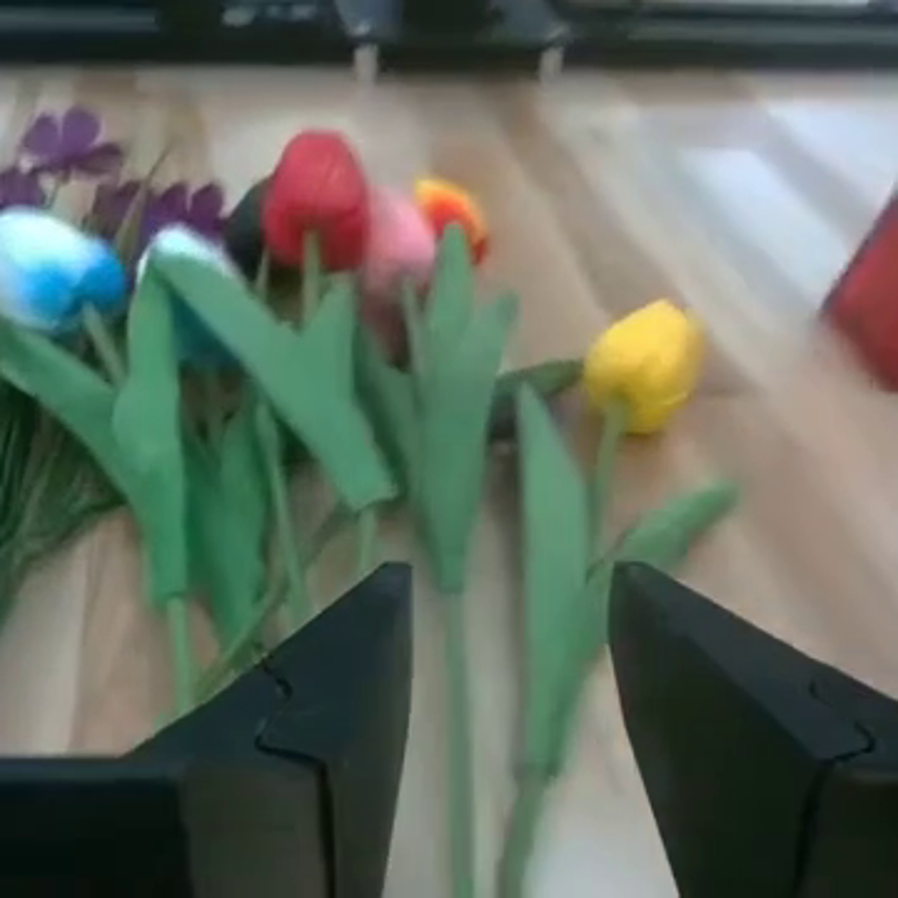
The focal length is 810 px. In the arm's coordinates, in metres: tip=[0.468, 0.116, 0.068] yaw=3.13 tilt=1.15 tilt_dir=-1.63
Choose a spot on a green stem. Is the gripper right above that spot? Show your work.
Green stem: pixel (460, 699)
Where the gripper would land: (446, 824)
Error right in the image ≈ 0.004 m
Error up in the image ≈ 0.029 m
Image right, in the arm's axes = (cos(yaw), sin(yaw)) = (cos(3.13), sin(3.13)) = (-1.000, 0.012)
Image up, in the arm's axes = (-sin(yaw), cos(yaw)) = (-0.012, -1.000)
Move = error right × image right + error up × image up = 0.004 × (-1.000, 0.012) + 0.029 × (-0.012, -1.000) = (-0.004, -0.029) m
Target = tip + move = (0.468, 0.116) + (-0.004, -0.029) = (0.464, 0.087) m
Distance to move = √((-0.004)² + (-0.029)²) = 0.029 m
Lined up (within 0.02 m)? 0.029 ≥ 0.02, so no
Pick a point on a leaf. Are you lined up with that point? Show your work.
Leaf: pixel (552, 482)
Where the gripper would land: (446, 824)
Error right in the image ≈ 0.028 m
Error up in the image ≈ 0.086 m
Image right, in the arm's axes = (cos(yaw), sin(yaw)) = (cos(3.13), sin(3.13)) = (-1.000, 0.012)
Image up, in the arm's axes = (-sin(yaw), cos(yaw)) = (-0.012, -1.000)
Move = error right × image right + error up × image up = 0.028 × (-1.000, 0.012) + 0.086 × (-0.012, -1.000) = (-0.029, -0.086) m
Target = tip + move = (0.468, 0.116) + (-0.029, -0.086) = (0.439, 0.030) m
Distance to move = √((-0.029)² + (-0.086)²) = 0.091 m
Lined up (within 0.02 m)? 0.091 ≥ 0.02, so no
